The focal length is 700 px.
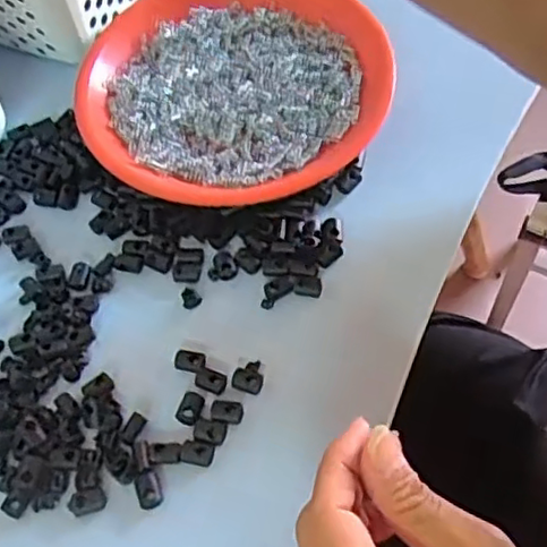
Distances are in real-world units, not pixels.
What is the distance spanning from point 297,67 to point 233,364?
200 millimetres

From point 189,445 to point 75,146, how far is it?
8.12 inches

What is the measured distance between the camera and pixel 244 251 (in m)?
0.390

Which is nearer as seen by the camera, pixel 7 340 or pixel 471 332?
pixel 7 340

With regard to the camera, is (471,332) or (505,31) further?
(471,332)

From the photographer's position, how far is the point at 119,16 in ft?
1.560

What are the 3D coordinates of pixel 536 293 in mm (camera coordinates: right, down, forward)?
(387, 30, 1023)

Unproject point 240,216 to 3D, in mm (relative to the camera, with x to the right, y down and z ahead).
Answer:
(-19, -33, 397)

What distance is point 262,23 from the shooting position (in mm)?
465

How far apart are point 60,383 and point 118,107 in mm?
178

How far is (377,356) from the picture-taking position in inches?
14.22

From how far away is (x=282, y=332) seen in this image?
1.212 feet

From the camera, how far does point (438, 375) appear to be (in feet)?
1.770

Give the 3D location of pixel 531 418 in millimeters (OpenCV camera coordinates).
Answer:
(184, 103, 500)

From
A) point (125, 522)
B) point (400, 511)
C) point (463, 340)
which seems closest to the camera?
point (400, 511)

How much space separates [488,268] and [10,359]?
87.0cm

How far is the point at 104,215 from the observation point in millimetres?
411

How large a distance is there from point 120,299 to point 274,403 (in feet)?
0.344

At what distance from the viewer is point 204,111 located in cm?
43.4

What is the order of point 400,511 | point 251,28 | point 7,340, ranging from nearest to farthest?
1. point 400,511
2. point 7,340
3. point 251,28

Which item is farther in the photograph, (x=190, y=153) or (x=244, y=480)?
(x=190, y=153)

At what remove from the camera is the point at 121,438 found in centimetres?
34.3

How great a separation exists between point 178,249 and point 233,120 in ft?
0.310
